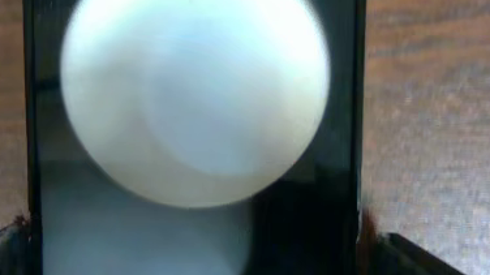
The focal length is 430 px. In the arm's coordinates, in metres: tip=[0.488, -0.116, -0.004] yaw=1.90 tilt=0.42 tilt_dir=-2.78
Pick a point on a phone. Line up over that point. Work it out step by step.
Phone: pixel (162, 263)
Where the gripper would land: (206, 251)
Gap right in the picture ≈ -0.010 m
Gap up in the picture ≈ -0.003 m
Picture right, in the arm's axes = (cos(yaw), sin(yaw)) = (cos(1.90), sin(1.90)) = (-0.323, 0.946)
Picture up, in the arm's axes = (-sin(yaw), cos(yaw)) = (-0.946, -0.323)
Move = gap right × picture right + gap up × picture up = -0.010 × (-0.323, 0.946) + (-0.003) × (-0.946, -0.323) = (0.006, -0.008) m
Target = tip + move = (0.488, -0.116) + (0.006, -0.008) = (0.494, -0.124) m
Distance to move = √(0.006² + (-0.008)²) = 0.010 m
Already lined up (within 0.02 m)? 0.010 < 0.02, so yes
